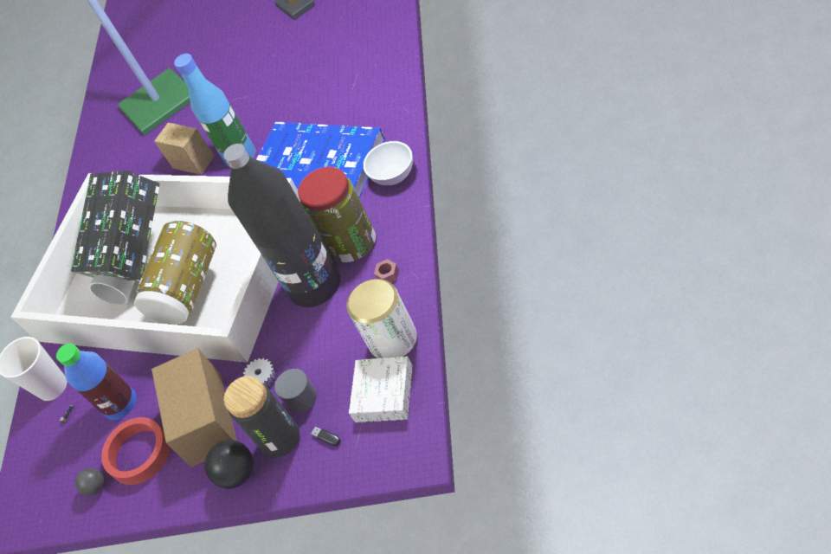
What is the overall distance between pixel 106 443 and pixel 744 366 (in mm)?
1456

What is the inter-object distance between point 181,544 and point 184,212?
1.020 meters

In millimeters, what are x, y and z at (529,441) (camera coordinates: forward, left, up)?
(2306, -264, -383)

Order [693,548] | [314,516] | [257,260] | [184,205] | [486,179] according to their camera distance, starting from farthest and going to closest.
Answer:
[486,179], [314,516], [693,548], [184,205], [257,260]

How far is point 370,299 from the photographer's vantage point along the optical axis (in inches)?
54.06

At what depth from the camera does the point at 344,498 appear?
1.332 meters

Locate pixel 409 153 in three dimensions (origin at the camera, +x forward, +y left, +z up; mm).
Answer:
(1626, 9, 202)

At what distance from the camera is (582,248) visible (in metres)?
2.584

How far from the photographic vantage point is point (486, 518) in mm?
2226

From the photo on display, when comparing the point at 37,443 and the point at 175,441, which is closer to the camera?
the point at 175,441

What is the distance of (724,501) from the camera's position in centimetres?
210.7

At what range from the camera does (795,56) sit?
2.767m

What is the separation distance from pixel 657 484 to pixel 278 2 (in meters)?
1.298

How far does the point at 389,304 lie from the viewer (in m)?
1.360

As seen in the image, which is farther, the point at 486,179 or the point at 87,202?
the point at 486,179

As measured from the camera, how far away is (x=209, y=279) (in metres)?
1.622

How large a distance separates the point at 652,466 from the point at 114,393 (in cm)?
123.3
